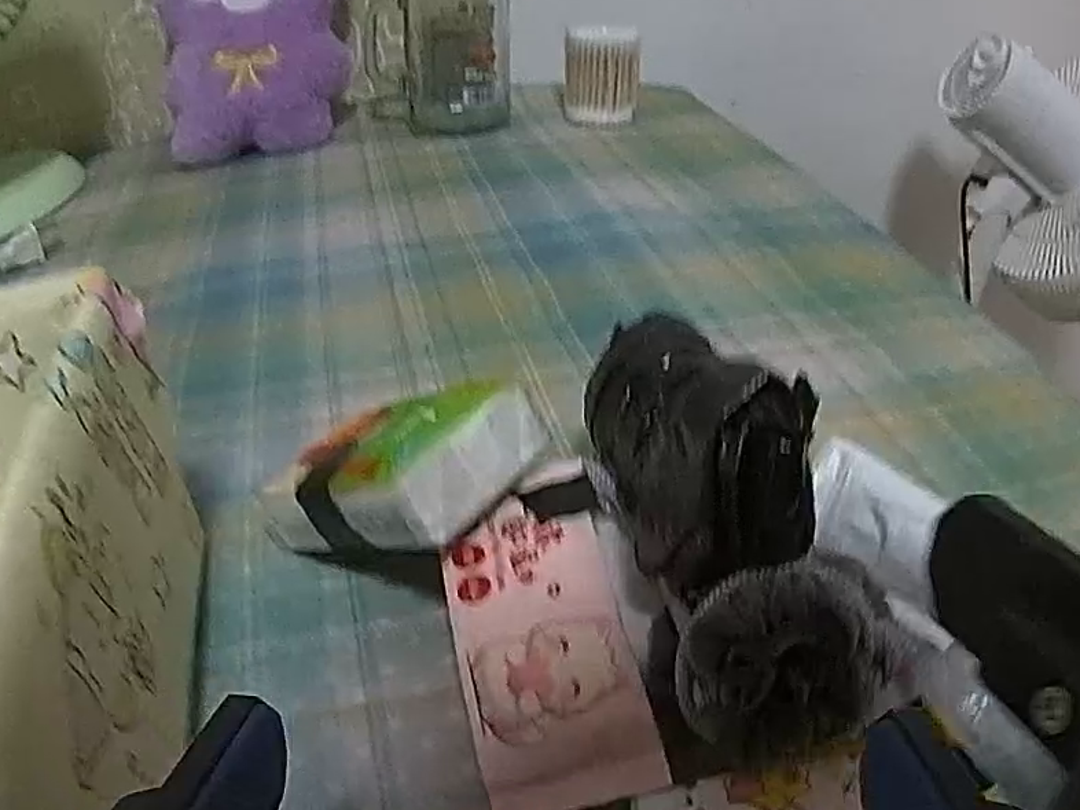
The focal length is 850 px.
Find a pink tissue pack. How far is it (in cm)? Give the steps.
Position in the image: (561, 718)
Edges: (460, 677), (623, 632)
Size in the image = sqrt((623 - 460)^2 + (677 - 632)^2) = 169 px
Real size ≈ 3.9 cm
Depth = focal length * real size / size in the image = 850 * 3.9 / 169 = 19.6 cm
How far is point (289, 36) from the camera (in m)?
0.509
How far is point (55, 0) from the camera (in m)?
0.505
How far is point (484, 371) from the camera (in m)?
0.329
